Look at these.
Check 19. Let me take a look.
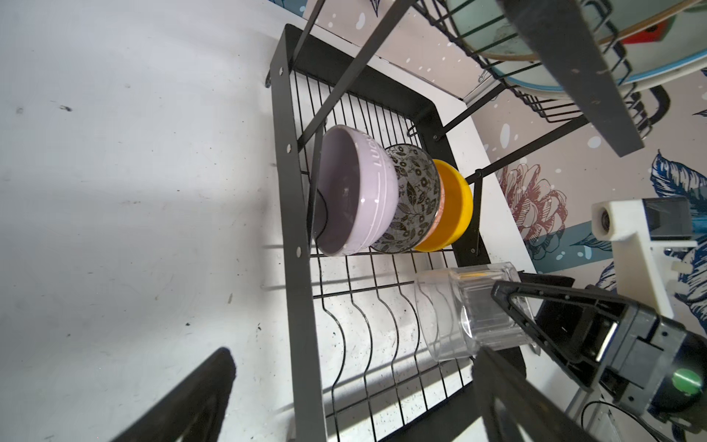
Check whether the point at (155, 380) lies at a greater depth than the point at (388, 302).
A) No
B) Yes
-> A
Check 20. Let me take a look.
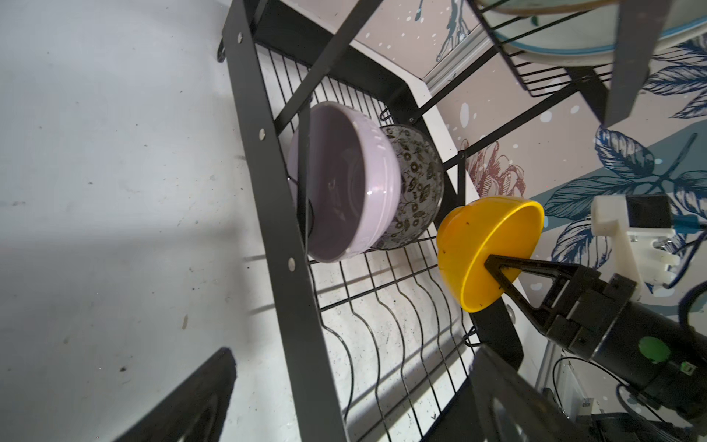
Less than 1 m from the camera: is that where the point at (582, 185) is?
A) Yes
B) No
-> A
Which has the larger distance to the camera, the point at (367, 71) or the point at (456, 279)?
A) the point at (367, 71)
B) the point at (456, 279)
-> A
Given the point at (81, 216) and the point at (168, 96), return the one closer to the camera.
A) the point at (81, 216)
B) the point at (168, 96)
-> A
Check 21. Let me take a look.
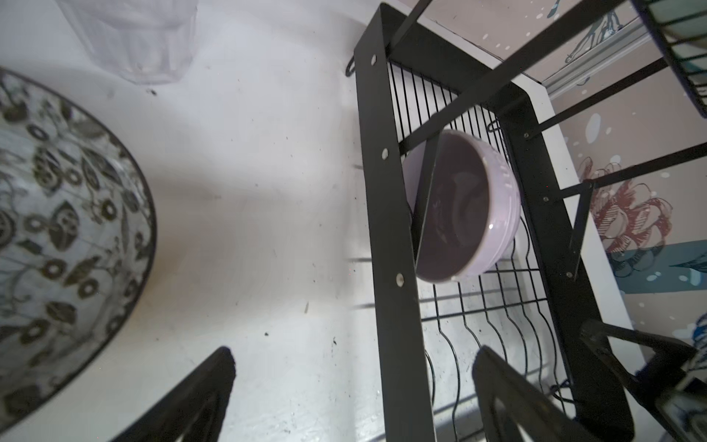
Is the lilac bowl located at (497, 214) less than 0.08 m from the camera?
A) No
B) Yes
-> A
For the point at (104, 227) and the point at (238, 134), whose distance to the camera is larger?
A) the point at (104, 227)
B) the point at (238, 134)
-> B
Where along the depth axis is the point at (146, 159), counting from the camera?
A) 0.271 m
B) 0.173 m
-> B
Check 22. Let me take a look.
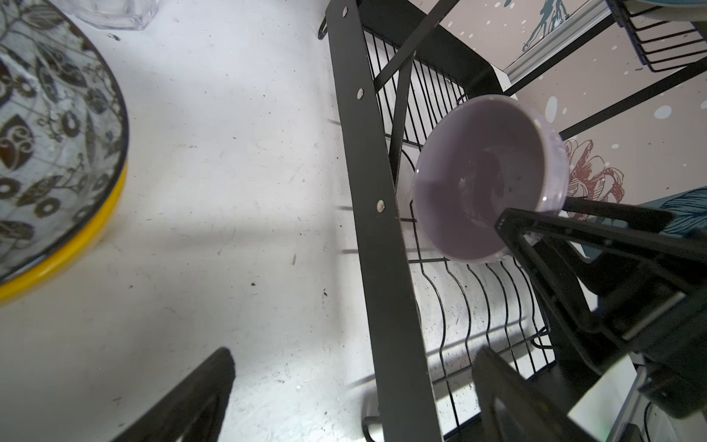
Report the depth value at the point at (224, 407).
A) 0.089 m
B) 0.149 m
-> A
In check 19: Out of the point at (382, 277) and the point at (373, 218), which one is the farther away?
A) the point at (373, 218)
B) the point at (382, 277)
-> B
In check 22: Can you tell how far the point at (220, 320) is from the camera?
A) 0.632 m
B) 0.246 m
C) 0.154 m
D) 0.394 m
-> C
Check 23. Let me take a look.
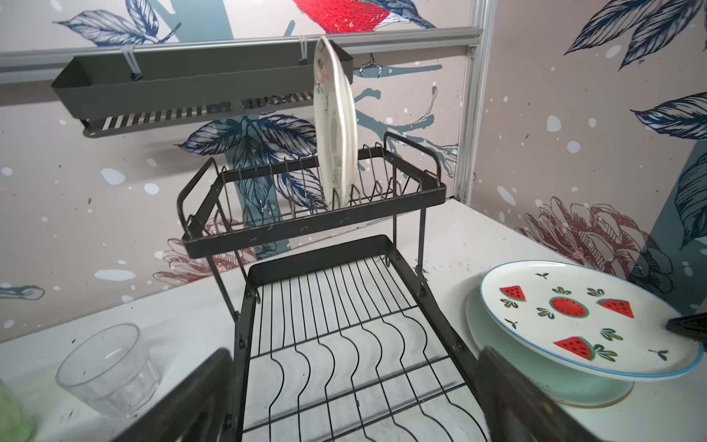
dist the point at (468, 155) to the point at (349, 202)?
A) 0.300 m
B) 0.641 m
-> B
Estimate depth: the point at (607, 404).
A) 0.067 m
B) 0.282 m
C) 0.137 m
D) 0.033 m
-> B
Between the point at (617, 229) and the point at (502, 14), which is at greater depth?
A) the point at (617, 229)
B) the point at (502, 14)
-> B
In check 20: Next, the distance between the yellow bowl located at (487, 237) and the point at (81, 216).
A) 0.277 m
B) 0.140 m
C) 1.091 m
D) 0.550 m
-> A
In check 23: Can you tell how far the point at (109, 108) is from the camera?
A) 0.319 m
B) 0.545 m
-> A
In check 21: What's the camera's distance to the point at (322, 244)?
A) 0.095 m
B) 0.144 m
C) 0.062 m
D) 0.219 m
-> D
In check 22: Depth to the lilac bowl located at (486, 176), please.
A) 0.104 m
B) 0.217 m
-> B
